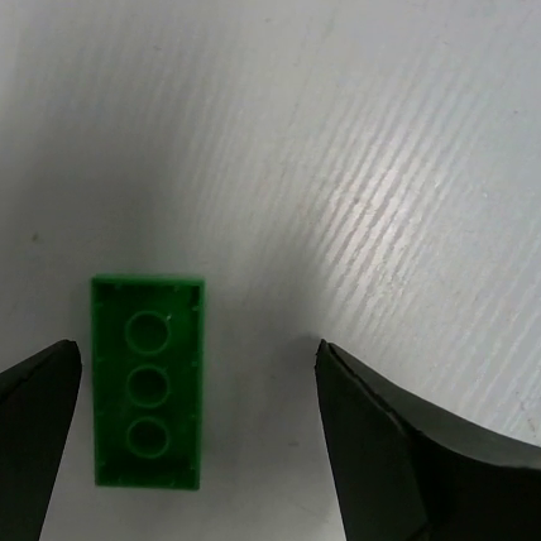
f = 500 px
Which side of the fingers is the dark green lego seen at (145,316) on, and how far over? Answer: Roughly 14 millimeters left.
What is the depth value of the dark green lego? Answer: 140 millimeters or so.
